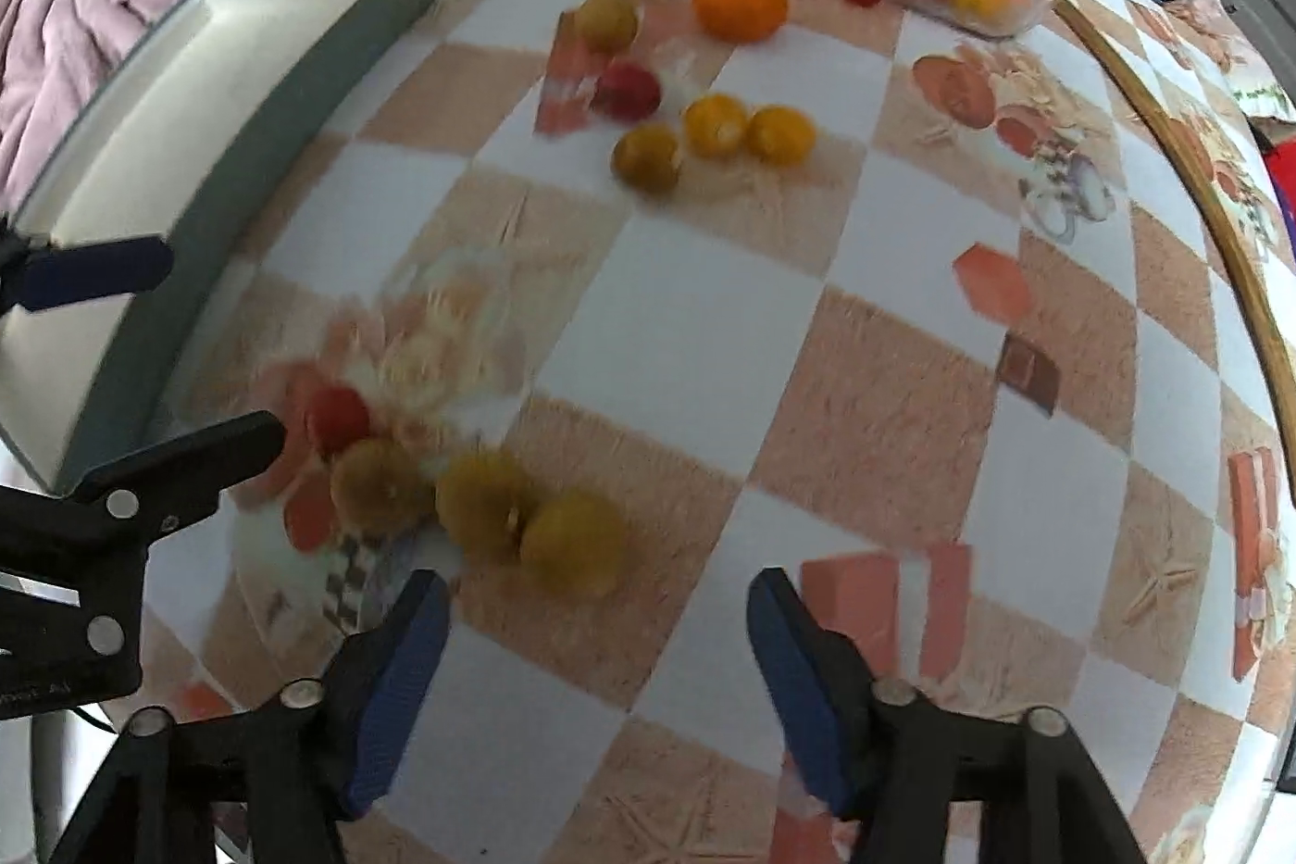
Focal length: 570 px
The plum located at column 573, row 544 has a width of 2.4 cm.
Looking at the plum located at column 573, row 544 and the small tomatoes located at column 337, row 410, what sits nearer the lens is the plum.
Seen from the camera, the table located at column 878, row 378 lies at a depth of 14.8 cm.
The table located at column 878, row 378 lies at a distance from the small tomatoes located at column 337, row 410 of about 15.4 cm.
